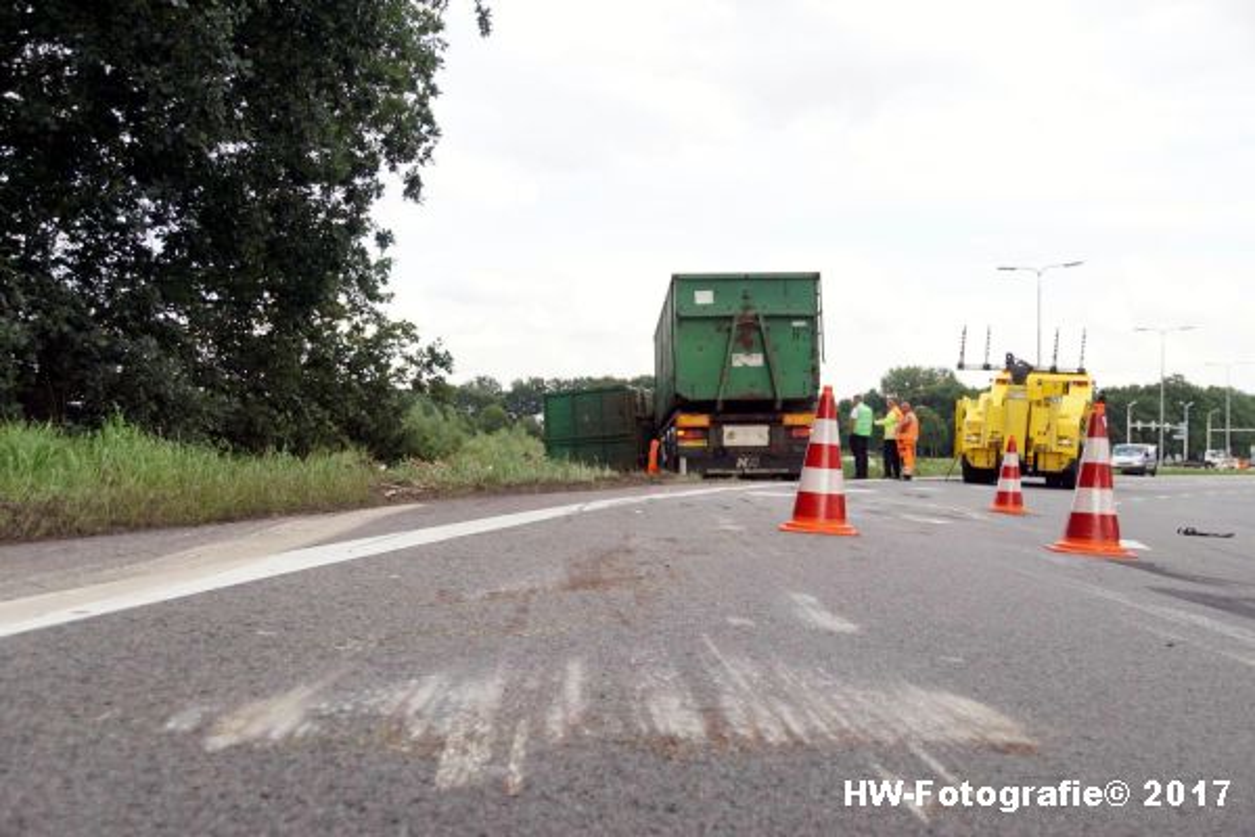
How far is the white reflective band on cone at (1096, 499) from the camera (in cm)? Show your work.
Endpoints: (1074, 500), (1115, 505)
Physical size ≈ 30.5 cm
Size in the image = √((1115 − 1074)² + (505 − 500)²) = 41 px
Focal length ≈ 1040 px
Depth = focal length × physical size ÷ size in the image = 1040 × 30.5 ÷ 41 = 773.7 cm
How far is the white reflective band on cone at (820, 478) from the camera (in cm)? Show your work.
Endpoints: (799, 480), (843, 481)
Physical size ≈ 31.3 cm
Size in the image = √((843 − 799)² + (481 − 480)²) = 44 px
Depth = focal length × physical size ÷ size in the image = 1040 × 31.3 ÷ 44 = 739.8 cm
